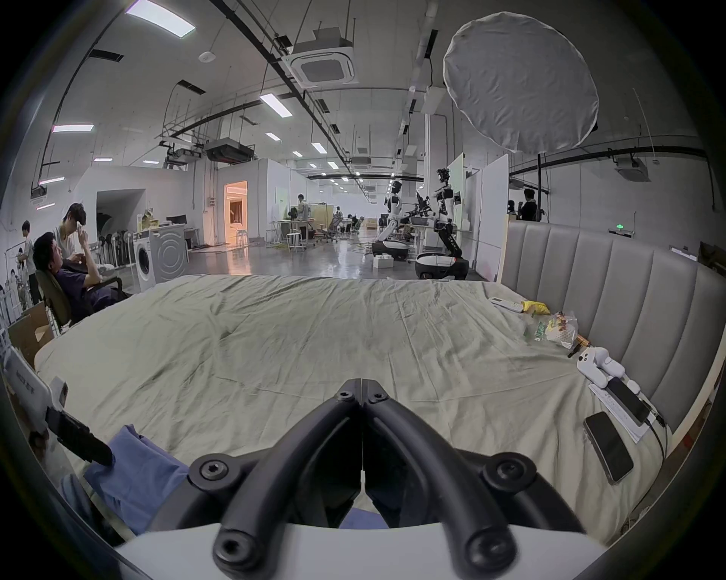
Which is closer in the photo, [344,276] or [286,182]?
[344,276]

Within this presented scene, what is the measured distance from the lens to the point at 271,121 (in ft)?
16.947

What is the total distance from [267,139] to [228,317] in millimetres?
8033

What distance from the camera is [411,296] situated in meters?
0.831

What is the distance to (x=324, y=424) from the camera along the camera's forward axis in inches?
2.68

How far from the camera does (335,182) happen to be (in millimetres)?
6720

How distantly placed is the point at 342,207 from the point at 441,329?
7.000 meters

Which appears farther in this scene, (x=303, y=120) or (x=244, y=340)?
(x=303, y=120)

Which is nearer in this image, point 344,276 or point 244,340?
point 244,340

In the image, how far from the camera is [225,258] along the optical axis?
469.2 cm

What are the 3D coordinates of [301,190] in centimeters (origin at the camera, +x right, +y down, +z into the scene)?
(-219.4, -355.4, 690.7)

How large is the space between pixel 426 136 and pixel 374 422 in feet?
22.601

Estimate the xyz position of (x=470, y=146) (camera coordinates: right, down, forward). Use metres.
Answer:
(3.309, -4.436, 5.091)

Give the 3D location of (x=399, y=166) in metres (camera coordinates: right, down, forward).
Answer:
(1.261, -4.321, 6.635)

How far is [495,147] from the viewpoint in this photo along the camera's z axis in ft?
16.658

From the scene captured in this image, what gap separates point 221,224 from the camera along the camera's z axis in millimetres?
6295

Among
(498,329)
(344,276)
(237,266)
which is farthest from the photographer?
(237,266)

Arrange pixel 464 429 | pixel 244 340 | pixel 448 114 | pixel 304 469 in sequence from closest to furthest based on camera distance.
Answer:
pixel 304 469 < pixel 464 429 < pixel 244 340 < pixel 448 114

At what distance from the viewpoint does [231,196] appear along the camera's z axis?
6.310 m

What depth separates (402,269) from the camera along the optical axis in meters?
3.491

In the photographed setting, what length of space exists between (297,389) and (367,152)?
8.279 metres

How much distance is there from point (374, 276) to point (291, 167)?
6.372 m

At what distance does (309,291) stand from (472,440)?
0.749 metres
